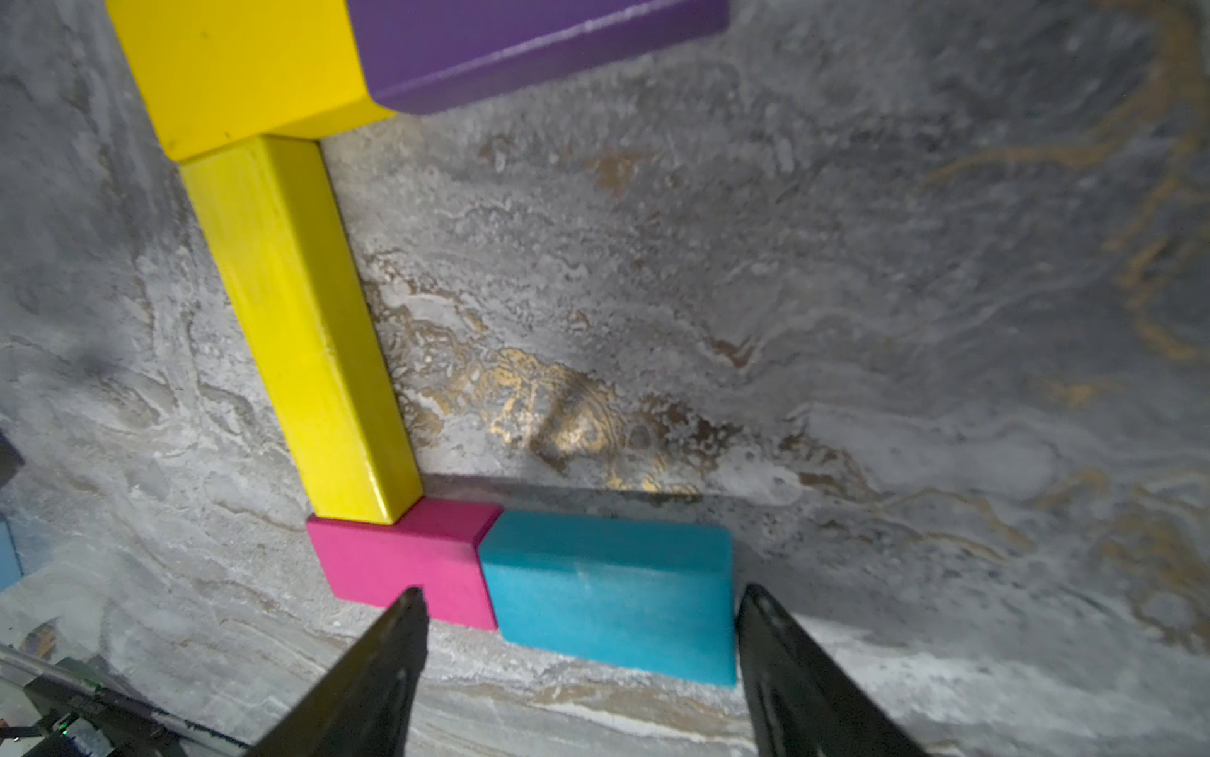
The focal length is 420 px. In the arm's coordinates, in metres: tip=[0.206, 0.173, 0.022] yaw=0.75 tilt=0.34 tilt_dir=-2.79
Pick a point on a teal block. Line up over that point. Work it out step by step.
Teal block: pixel (609, 583)
Where the gripper would land: (592, 601)
Error right in the image ≈ 0.004 m
Error up in the image ≈ 0.006 m
Image right, in the arm's axes = (cos(yaw), sin(yaw)) = (cos(0.75), sin(0.75)) = (0.732, 0.682)
Image up, in the arm's axes = (-sin(yaw), cos(yaw)) = (-0.682, 0.732)
Move = error right × image right + error up × image up = 0.004 × (0.732, 0.682) + 0.006 × (-0.682, 0.732) = (-0.001, 0.007) m
Target = tip + move = (0.206, 0.173) + (-0.001, 0.007) = (0.205, 0.180) m
Distance to move = √((-0.001)² + 0.007²) = 0.007 m
Already lined up (within 0.02 m)? 0.007 < 0.02, so yes
